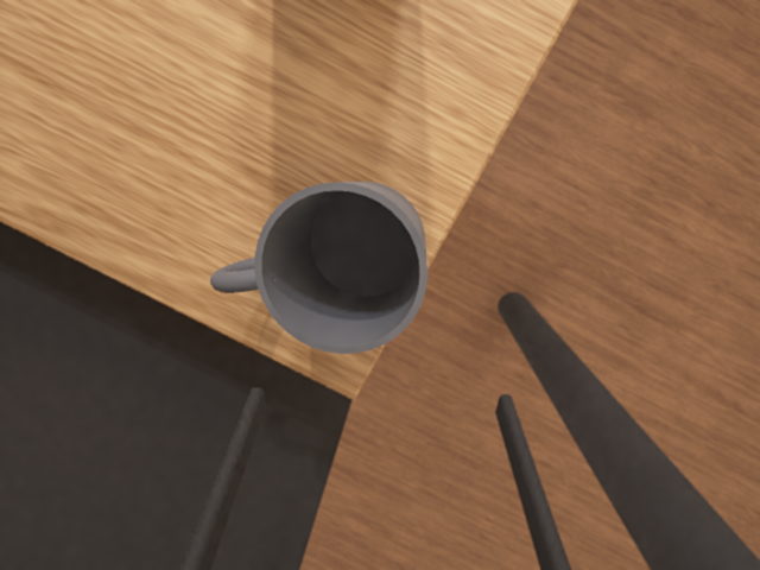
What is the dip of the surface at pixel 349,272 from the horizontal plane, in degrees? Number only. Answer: 0
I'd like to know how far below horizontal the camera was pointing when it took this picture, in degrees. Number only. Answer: 74
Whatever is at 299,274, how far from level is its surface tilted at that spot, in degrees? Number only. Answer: 90
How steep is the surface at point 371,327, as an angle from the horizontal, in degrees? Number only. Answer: 90
